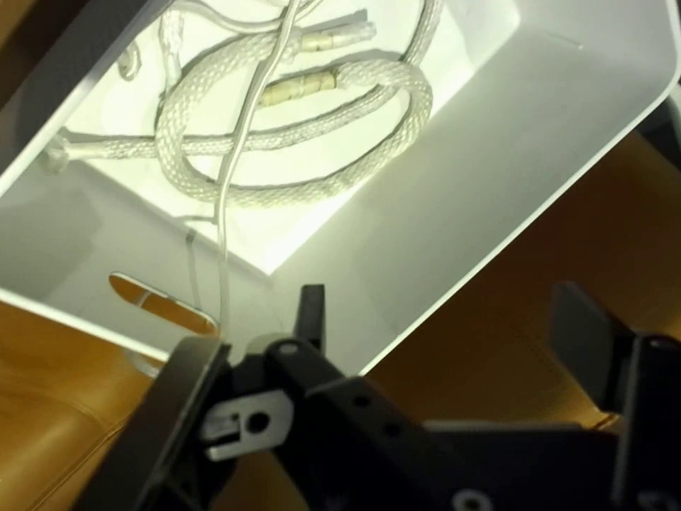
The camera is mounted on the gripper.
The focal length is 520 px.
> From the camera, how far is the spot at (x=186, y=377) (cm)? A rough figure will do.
Around 11cm.
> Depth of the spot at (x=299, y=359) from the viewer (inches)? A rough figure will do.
It's about 4in away.
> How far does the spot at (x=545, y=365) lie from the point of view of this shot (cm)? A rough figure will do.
Roughly 43cm from the viewpoint.
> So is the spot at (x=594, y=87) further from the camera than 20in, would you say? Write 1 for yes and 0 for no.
0
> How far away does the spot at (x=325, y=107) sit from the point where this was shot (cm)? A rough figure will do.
Roughly 44cm.
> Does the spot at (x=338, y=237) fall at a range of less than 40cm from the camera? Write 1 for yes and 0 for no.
0
